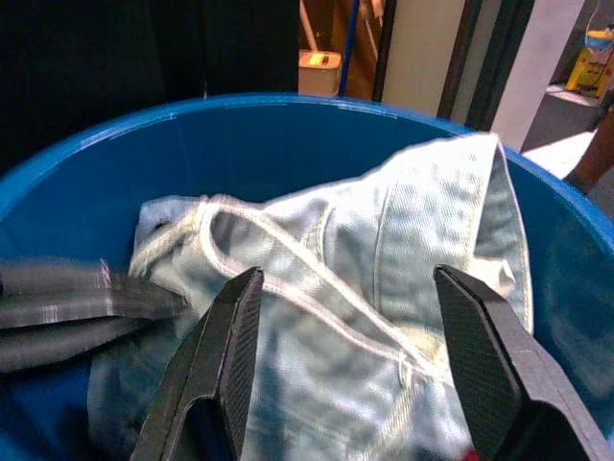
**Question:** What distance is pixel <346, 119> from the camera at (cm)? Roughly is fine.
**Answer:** 31cm

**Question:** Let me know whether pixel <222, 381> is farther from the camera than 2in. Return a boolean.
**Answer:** true

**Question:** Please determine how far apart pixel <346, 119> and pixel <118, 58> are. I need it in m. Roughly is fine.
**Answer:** 0.18m

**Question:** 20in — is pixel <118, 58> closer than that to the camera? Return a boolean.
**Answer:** true

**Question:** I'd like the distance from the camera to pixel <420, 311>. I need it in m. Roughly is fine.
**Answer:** 0.21m

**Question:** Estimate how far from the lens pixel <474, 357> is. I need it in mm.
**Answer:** 87mm

